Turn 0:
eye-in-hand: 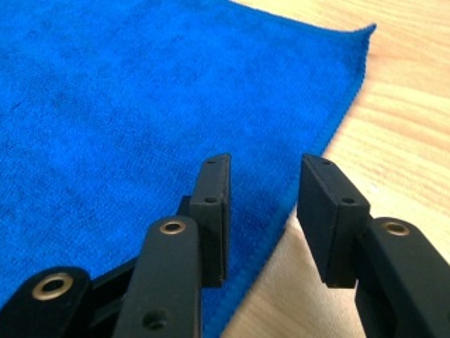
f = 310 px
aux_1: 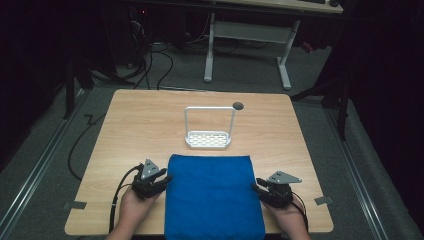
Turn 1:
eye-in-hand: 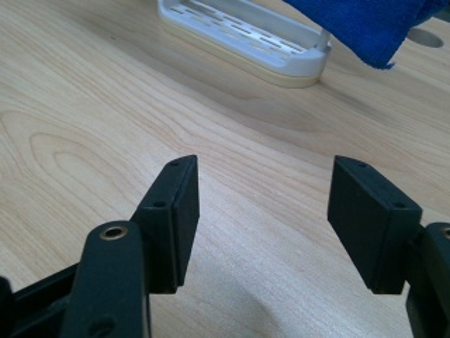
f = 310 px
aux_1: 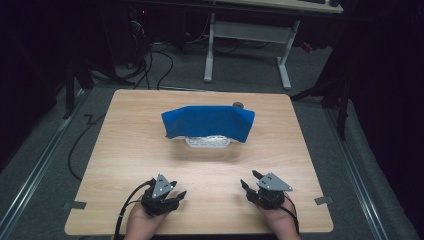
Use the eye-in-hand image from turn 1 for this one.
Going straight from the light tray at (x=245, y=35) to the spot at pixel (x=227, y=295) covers 22 cm.
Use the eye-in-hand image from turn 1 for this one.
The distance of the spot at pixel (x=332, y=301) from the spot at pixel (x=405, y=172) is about 11 cm.
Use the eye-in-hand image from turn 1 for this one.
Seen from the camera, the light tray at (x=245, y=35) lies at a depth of 27 cm.
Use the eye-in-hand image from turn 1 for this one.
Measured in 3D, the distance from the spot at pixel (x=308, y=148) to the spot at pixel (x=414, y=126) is 10 cm.
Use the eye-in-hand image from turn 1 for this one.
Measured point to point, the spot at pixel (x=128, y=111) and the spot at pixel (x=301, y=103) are 13 cm apart.
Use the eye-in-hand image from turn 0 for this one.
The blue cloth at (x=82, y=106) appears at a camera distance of 17 cm.
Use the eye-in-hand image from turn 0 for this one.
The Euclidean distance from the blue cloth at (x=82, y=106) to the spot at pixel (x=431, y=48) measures 20 cm.
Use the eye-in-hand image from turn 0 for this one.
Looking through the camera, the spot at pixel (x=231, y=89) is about 16 cm away.
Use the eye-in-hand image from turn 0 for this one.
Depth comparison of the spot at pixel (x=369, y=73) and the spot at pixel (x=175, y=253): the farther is the spot at pixel (x=369, y=73).
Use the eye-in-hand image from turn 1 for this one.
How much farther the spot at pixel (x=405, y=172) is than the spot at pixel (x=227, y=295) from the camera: 6 cm.
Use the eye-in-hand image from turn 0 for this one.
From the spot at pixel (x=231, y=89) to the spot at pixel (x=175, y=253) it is 12 cm.
